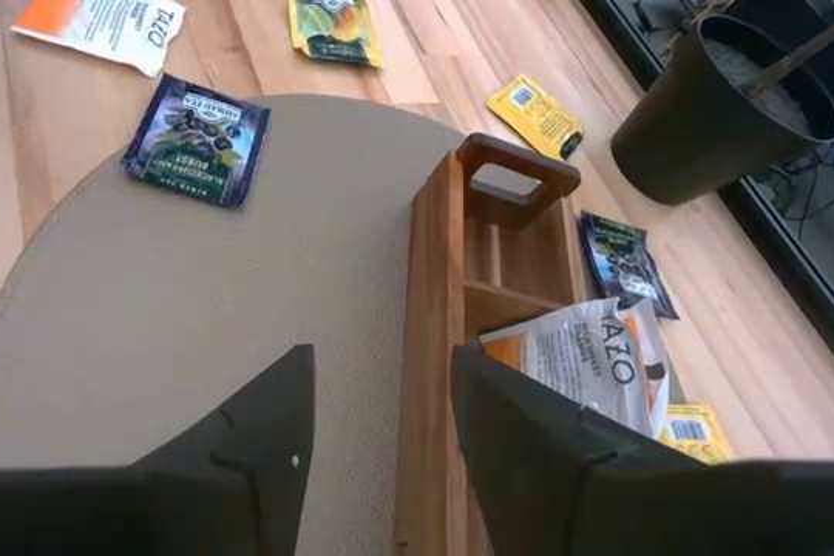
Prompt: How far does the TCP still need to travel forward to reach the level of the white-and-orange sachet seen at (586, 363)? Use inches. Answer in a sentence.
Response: In the pointing direction, the distance still to close between the jaws and the white-and-orange sachet seen at (586, 363) is 3.7 in.

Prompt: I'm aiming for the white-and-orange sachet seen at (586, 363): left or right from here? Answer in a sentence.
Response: From the hand's current position, the white-and-orange sachet seen at (586, 363) is to the right.

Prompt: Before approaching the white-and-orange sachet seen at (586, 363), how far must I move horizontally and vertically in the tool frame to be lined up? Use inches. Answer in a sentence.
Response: The sideways and vertical offset from the gripper's axis to the white-and-orange sachet seen at (586, 363) is 3.7 in to the right and 2.1 in down.

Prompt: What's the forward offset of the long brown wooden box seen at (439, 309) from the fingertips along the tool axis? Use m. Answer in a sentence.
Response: Only counting the approach direction, the long brown wooden box seen at (439, 309) is forward of the fingertip plane by 0.118 m.

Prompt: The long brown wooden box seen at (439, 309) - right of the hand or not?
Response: yes

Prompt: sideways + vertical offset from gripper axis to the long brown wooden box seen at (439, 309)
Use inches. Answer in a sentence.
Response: Aligning the claw with the long brown wooden box seen at (439, 309) in the tool frame takes 1.3 in to the right and 1.5 in down.

